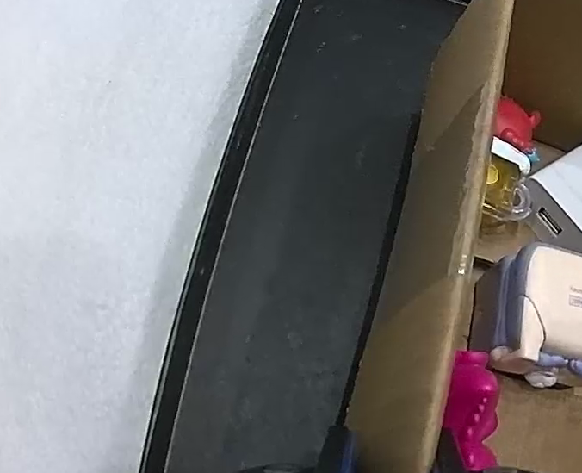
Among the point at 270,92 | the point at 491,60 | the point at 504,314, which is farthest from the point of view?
the point at 270,92

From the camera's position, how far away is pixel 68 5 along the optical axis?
0.924ft

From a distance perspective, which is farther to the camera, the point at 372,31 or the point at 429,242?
the point at 372,31

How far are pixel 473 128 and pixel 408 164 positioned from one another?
0.107m

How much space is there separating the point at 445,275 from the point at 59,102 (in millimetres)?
192

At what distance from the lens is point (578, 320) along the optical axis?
0.186 meters

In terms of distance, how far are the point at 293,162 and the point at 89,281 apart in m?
0.089

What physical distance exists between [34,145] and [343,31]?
141 mm

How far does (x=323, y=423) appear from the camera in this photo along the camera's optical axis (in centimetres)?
21.2

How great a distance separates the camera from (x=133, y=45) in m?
0.273

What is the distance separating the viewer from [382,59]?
0.908ft

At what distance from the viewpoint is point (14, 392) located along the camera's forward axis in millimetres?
211

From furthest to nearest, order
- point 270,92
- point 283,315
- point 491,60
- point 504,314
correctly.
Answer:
1. point 270,92
2. point 283,315
3. point 504,314
4. point 491,60

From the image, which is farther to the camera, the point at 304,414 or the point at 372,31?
the point at 372,31

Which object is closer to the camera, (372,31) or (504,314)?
(504,314)

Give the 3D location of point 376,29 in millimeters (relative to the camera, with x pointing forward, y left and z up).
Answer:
(283, -37, 94)

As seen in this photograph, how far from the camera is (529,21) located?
8.22 inches

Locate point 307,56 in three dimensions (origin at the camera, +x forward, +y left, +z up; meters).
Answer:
(0.273, -0.006, 0.078)

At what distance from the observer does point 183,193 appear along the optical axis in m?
0.246

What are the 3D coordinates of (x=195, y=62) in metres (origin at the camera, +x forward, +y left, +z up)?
(0.272, 0.042, 0.075)

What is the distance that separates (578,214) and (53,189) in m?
0.199

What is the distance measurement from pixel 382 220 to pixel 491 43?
9.9 cm

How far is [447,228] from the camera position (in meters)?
0.143
